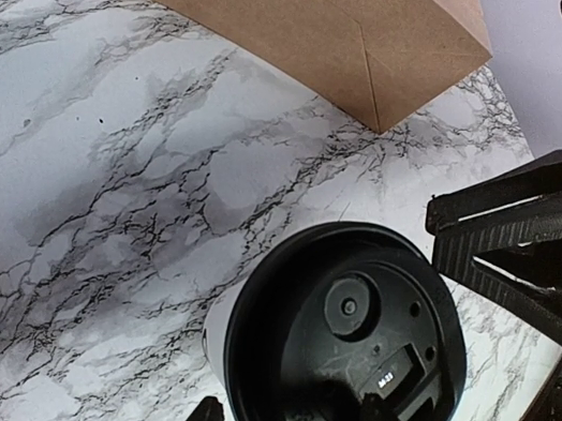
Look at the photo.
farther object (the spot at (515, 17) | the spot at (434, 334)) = The spot at (515, 17)
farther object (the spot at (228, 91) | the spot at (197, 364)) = The spot at (228, 91)
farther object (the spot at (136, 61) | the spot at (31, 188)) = The spot at (136, 61)
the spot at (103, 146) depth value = 0.198 metres
